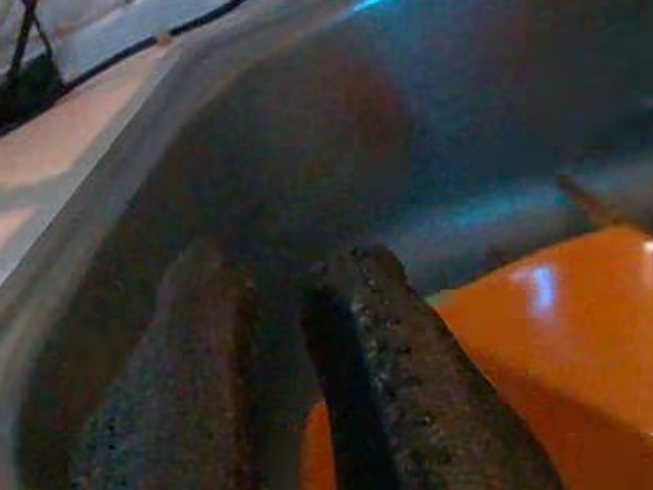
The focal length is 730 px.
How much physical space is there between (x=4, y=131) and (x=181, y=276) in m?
0.494

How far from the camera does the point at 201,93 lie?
38.7cm

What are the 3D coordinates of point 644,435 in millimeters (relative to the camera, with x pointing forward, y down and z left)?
(298, 75, -124)

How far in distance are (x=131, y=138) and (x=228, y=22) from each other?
0.462 ft

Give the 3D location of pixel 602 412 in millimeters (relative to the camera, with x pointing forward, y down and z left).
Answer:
(308, 69, -112)

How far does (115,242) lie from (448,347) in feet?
0.790

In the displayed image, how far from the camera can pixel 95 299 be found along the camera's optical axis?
10.57 inches

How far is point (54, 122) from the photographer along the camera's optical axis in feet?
1.555

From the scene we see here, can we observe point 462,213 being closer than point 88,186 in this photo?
No

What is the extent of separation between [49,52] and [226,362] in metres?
0.526

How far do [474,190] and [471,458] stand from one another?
1.262 ft

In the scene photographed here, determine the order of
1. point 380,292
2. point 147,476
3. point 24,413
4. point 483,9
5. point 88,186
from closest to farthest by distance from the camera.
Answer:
point 147,476 → point 380,292 → point 24,413 → point 88,186 → point 483,9

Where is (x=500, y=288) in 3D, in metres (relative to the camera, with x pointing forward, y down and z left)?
(0.318, 0.019, -0.074)

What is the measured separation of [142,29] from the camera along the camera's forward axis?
511 millimetres

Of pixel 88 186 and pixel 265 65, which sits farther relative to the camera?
pixel 265 65

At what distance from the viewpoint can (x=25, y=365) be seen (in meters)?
0.227

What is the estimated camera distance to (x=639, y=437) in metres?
0.298

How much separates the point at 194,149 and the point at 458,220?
0.169 metres

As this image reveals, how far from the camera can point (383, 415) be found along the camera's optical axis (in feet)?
0.221

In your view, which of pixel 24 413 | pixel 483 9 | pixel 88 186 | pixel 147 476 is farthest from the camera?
pixel 483 9

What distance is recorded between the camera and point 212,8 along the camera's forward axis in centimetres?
49.3

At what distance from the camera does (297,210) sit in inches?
15.92

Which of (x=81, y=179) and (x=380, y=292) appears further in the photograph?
(x=81, y=179)
